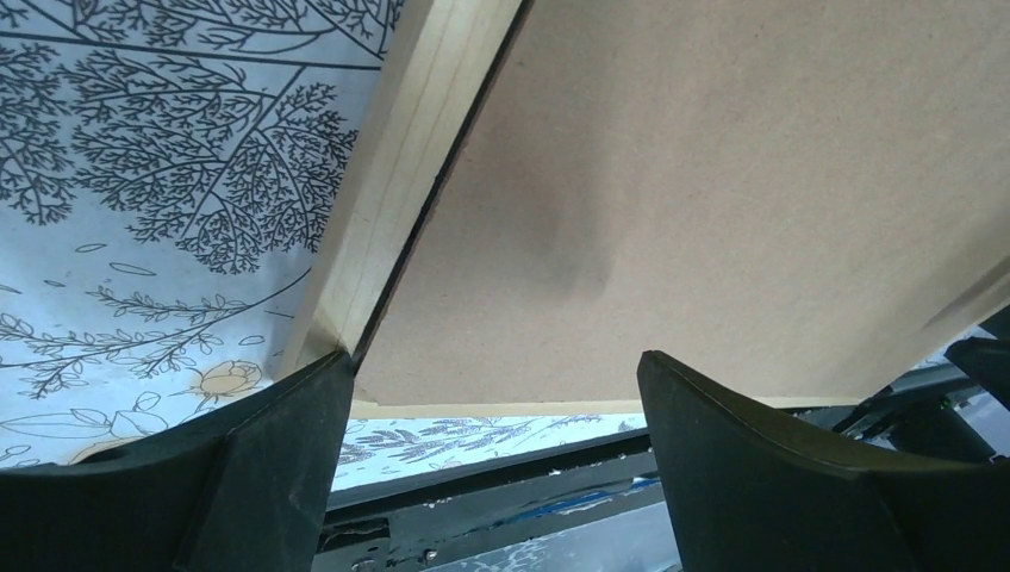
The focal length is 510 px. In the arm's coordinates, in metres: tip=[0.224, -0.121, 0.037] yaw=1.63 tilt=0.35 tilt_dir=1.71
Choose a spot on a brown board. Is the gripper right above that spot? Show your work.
Brown board: at (724, 201)
Going straight down, the gripper lands at: (480, 310)
Offset right in the image ≈ 0.080 m
Offset up in the image ≈ 0.023 m
Image right, in the arm's axes = (cos(yaw), sin(yaw)) = (cos(1.63), sin(1.63)) = (-0.059, 0.998)
Image up, in the arm's axes = (-sin(yaw), cos(yaw)) = (-0.998, -0.059)
Move = offset right * image right + offset up * image up = 0.080 * (-0.059, 0.998) + 0.023 * (-0.998, -0.059) = (-0.028, 0.078) m
New position = tip + move = (0.224, -0.121) + (-0.028, 0.078) = (0.196, -0.043) m
Length of the move = sqrt((-0.028)^2 + 0.078^2) = 0.083 m
Lined up (within 0.02 m)? 0.083 >= 0.02, so no
